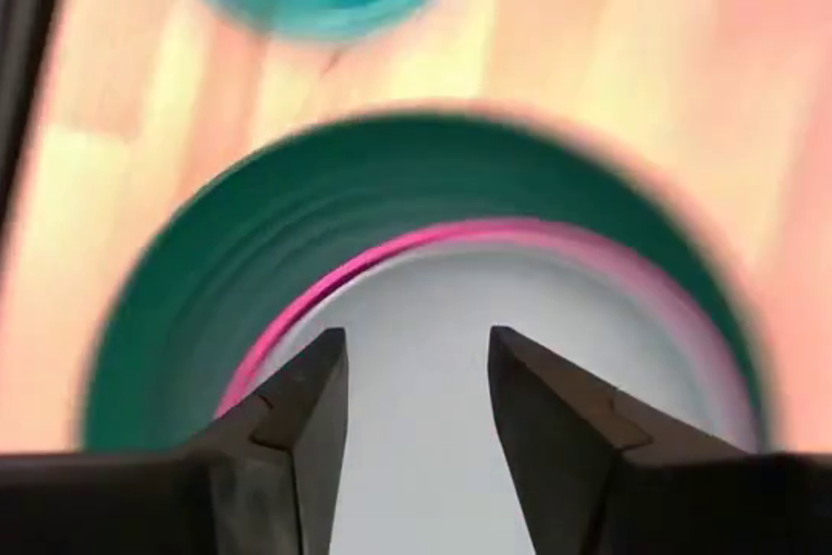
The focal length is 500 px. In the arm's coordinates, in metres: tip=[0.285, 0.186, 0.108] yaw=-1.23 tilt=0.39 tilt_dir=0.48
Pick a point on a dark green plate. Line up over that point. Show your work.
Dark green plate: at (378, 176)
Going straight down, the gripper lands at: (407, 329)
Gap right in the picture ~ -0.010 m
Gap up in the picture ~ 0.056 m
Picture right, in the arm's axes = (cos(yaw), sin(yaw)) = (cos(-1.23), sin(-1.23)) = (0.334, -0.942)
Picture up, in the arm's axes = (-sin(yaw), cos(yaw)) = (0.942, 0.334)
Move = gap right * picture right + gap up * picture up = -0.010 * (0.334, -0.942) + 0.056 * (0.942, 0.334) = (0.049, 0.028) m
Goal = tip + move = (0.285, 0.186) + (0.049, 0.028) = (0.334, 0.214) m
Length of the move = sqrt(0.049**2 + 0.028**2) = 0.056 m
Lined up to begin with (within 0.02 m)? 0.056 >= 0.02, so no
